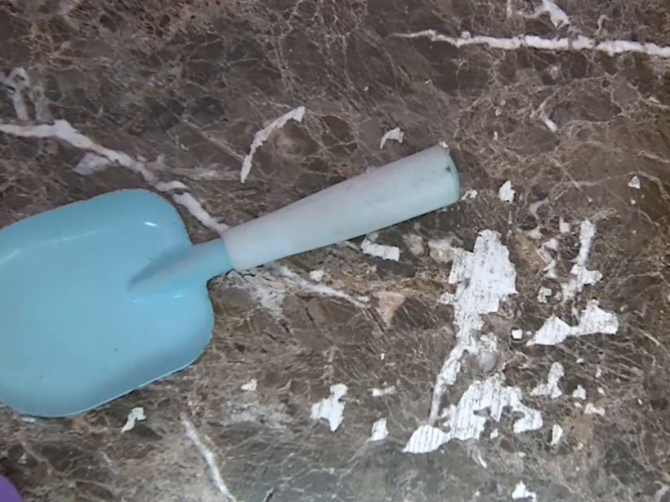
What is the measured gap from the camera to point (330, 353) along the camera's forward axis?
0.254 metres

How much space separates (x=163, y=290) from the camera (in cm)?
24.6

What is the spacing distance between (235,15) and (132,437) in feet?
0.580

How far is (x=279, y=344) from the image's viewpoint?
254mm

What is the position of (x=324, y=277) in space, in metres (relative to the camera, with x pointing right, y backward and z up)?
(-0.003, -0.256, -0.011)

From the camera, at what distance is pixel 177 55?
0.859 ft

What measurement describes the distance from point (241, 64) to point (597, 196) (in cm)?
18.2

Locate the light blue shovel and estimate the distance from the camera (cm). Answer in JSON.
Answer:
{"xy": [82, 299], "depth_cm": 24.4}

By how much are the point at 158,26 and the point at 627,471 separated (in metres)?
0.294

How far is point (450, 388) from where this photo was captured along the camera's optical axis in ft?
0.830

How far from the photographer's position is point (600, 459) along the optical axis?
0.251m

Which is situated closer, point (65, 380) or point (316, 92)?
point (65, 380)

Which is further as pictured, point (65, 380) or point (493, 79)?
point (493, 79)

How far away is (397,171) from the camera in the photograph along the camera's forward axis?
0.235m

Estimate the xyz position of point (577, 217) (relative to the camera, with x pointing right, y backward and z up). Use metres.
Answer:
(0.123, -0.260, 0.016)

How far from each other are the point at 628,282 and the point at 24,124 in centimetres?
28.2

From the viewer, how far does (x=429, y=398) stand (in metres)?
0.253

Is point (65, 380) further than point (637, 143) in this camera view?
No
